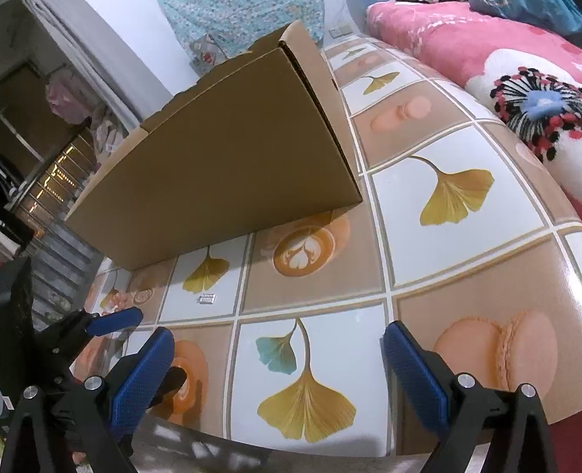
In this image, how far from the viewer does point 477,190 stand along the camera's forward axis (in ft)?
0.369

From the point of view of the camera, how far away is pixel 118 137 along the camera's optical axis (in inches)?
63.53

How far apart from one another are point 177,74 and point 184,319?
83.00 inches

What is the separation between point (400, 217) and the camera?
143 millimetres

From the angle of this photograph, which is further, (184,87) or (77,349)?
(184,87)

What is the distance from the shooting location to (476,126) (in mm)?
133

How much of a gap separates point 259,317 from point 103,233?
0.613ft

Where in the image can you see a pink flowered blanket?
[534, 95]

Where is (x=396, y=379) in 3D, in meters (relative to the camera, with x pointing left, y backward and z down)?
(-0.048, -0.095, 0.062)

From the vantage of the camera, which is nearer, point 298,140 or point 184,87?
point 298,140

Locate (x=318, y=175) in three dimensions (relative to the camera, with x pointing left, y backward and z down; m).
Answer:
(-0.017, -0.154, -0.037)

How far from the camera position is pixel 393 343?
9.5 centimetres

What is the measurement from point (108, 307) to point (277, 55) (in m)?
0.336

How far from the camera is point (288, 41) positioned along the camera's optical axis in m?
0.101

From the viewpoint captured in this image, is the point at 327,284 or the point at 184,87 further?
the point at 184,87

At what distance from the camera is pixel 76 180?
1.987 meters

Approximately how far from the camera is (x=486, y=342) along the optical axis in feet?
0.250

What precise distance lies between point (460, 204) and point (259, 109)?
11.5 cm
